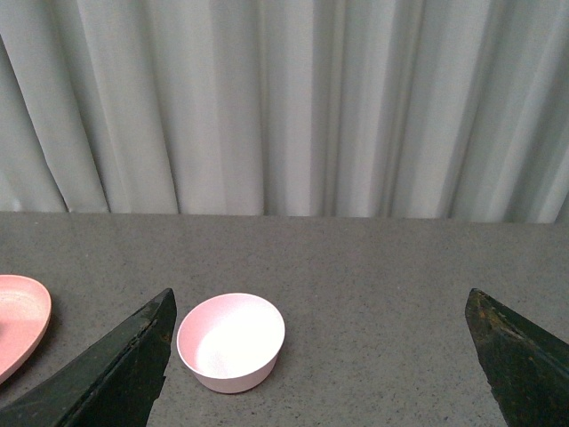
> In terms of depth, which comes first from the camera: pixel 479,332 or pixel 367,103? Return JSON.
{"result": "pixel 479,332"}
> Tell me the distance from the viewpoint to pixel 353,84. (Unit: inches) Return JSON.
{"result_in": 24.4}
> I'd like the distance from the camera to pixel 345,46. (Unit: inches) Return JSON.
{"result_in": 23.4}
> camera to the bowl at 232,342 distance pls
(Unit: inches) Return JSON.
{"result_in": 17.4}
> Is pixel 60,320 further away from the camera than pixel 330,53? Return JSON.
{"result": false}
